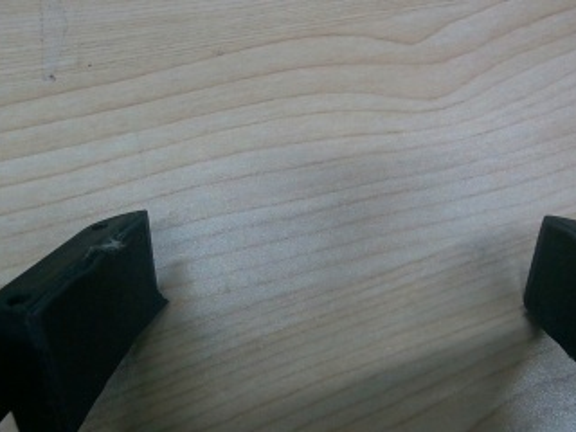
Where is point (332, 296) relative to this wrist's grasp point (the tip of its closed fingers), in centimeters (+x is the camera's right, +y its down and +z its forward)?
(-0.3, 1.3, -1.5)

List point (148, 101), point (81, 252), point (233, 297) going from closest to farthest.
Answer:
1. point (81, 252)
2. point (233, 297)
3. point (148, 101)

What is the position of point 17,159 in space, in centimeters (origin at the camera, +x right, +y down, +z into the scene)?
(-8.0, -1.7, 11.8)

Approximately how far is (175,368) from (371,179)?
0.07 meters

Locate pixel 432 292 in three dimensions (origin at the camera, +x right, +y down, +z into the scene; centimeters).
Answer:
(3.7, 1.9, 9.8)

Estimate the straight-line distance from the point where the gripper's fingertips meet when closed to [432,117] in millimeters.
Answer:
49

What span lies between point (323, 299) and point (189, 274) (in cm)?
3.5

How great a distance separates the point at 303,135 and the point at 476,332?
7.2cm

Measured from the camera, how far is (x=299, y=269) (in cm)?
10.2

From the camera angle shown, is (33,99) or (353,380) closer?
(353,380)

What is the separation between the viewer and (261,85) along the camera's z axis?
0.417 ft

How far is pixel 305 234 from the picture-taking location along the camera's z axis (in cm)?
10.6

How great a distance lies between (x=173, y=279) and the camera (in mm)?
102

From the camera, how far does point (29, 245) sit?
107 mm

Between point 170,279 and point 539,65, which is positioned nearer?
point 170,279

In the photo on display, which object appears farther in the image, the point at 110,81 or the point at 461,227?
the point at 110,81

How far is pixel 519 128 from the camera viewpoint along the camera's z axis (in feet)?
0.38

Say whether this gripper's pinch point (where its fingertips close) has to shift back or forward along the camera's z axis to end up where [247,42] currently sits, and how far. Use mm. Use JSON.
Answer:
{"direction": "forward", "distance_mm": 23}

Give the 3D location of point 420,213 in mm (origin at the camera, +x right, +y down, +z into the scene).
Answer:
(37, -1, 107)

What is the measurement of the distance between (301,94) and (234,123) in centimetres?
2.3

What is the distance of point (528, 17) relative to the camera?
0.14 m

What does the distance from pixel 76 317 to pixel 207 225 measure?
0.05 metres

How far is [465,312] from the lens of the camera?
0.10 m

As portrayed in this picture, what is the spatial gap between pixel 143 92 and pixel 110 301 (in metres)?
0.08

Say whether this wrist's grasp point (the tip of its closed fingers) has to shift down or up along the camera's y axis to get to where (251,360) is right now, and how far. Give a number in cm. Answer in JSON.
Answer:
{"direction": "down", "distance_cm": 2.7}

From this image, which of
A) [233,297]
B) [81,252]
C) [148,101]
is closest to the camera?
[81,252]

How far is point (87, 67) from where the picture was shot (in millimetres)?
132
